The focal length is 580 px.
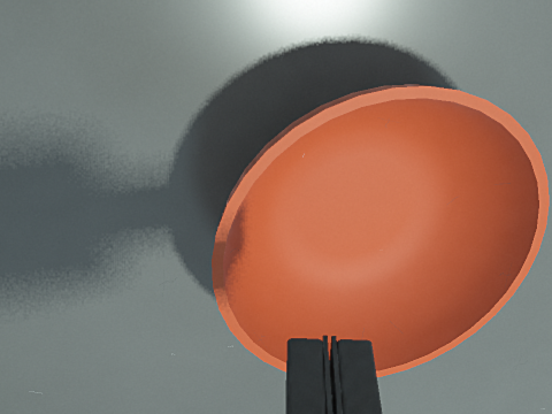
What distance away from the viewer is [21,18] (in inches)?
5.57

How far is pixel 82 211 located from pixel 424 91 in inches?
4.01

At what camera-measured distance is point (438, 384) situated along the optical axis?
0.805ft

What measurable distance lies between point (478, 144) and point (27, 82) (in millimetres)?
124

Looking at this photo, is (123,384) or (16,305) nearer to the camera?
(16,305)

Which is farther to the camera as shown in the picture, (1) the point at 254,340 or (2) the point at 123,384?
(2) the point at 123,384

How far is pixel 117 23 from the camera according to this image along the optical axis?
14.7 cm

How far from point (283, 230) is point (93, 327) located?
0.234 ft

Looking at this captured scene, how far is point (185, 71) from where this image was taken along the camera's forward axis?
0.513 feet

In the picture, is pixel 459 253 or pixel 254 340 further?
pixel 459 253

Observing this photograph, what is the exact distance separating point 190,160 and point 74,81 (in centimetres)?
3.8

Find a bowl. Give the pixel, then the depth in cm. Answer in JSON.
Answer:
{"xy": [381, 225], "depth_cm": 19.1}

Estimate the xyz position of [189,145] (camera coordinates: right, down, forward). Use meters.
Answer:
(-0.025, -0.018, 0.167)

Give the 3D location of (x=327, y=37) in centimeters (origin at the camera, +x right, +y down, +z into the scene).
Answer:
(1.4, -4.6, 15.9)

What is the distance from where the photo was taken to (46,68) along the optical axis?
0.15m

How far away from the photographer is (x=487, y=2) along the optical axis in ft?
0.54

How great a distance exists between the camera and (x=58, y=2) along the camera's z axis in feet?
0.46

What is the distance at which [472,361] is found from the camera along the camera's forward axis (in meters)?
0.24
